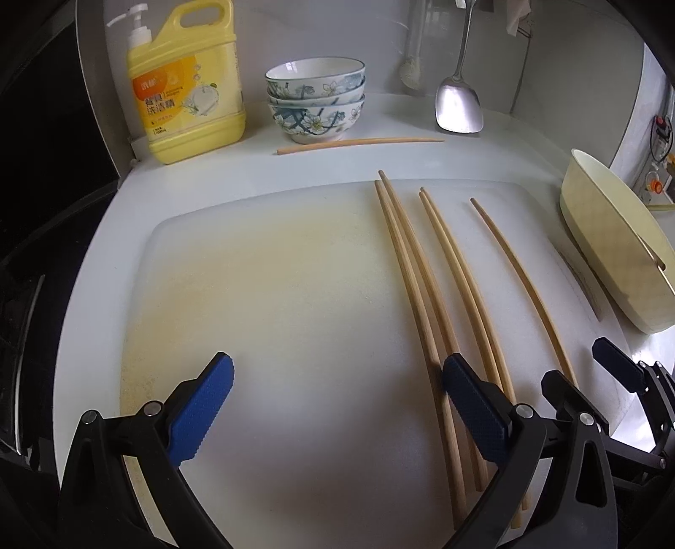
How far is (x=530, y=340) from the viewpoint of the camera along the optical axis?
5.06 inches

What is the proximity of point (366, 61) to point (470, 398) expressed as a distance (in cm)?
44.4

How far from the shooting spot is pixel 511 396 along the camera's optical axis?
4.07 inches

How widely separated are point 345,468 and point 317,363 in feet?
0.17

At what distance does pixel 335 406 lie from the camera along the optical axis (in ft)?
0.36

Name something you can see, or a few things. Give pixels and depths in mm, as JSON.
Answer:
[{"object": "white cutting board", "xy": [274, 296], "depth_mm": 144}, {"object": "yellow dish-soap bottle", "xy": [186, 85], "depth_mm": 195}]

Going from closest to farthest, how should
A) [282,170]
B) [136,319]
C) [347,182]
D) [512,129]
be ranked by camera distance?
[136,319] → [347,182] → [282,170] → [512,129]

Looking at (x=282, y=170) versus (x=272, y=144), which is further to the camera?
(x=272, y=144)

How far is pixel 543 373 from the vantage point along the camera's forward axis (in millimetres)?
115

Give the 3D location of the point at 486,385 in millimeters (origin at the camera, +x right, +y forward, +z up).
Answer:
(56, 80, -39)

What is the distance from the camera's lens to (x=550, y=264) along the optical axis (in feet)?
0.55

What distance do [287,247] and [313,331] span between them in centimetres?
6.1

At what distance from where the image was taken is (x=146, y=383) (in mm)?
108

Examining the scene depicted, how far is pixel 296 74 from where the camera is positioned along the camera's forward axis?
0.815ft

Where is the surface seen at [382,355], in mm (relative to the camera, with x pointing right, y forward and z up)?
(22, 125, -37)

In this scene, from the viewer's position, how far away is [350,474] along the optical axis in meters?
0.09

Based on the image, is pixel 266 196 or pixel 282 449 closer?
pixel 282 449

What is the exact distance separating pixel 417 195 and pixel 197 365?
20.3 cm
